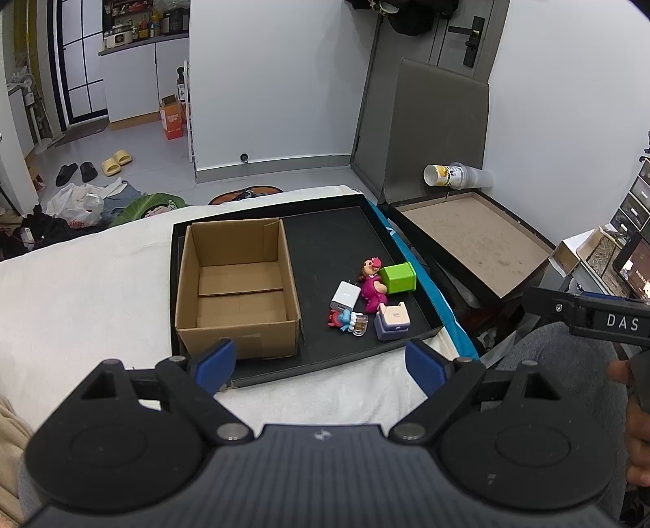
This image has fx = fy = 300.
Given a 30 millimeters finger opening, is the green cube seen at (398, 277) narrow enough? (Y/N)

N

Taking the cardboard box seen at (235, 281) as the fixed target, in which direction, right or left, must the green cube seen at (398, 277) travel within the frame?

left

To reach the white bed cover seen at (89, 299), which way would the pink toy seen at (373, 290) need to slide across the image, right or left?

left

